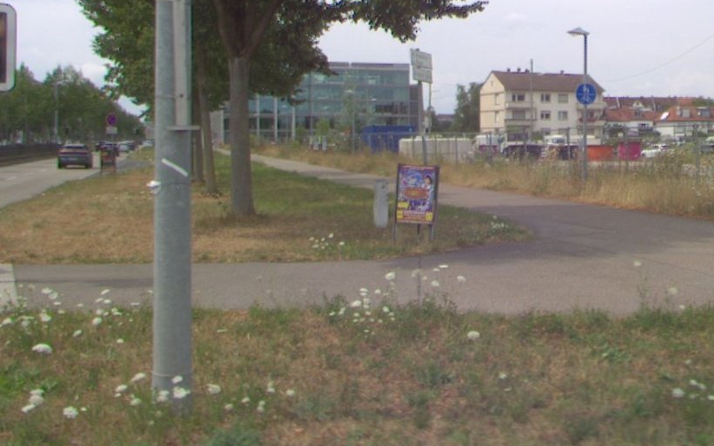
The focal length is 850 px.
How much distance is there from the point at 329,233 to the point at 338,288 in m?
5.37

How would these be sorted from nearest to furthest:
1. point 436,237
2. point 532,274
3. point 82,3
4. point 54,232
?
point 532,274 < point 436,237 < point 54,232 < point 82,3

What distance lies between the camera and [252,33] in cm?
1697

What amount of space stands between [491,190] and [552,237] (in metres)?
13.6

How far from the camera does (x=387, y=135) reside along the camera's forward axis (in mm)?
57530

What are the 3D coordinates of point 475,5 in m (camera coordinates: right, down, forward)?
(2.31, -4.10, 16.43)

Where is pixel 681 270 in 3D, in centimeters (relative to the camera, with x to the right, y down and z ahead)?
(404, 59, 1021)

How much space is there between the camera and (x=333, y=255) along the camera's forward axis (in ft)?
41.3

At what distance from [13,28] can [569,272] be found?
7.19 metres

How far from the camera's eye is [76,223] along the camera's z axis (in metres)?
17.5

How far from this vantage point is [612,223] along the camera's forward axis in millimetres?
16015

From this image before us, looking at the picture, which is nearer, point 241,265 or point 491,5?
point 241,265

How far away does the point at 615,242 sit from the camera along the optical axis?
13065 mm

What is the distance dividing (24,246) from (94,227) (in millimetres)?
2648

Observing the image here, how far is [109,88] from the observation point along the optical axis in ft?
61.0

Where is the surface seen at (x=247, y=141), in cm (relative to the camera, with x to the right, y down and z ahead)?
(-206, -154, 1714)

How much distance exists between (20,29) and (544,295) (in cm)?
686

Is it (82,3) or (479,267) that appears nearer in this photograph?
(479,267)

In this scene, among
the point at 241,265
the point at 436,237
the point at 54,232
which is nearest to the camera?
the point at 241,265

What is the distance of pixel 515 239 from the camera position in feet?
45.4

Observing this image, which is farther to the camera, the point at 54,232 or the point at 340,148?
the point at 340,148

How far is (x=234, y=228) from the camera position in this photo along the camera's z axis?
1613 centimetres

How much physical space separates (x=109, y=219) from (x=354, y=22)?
7.51 metres
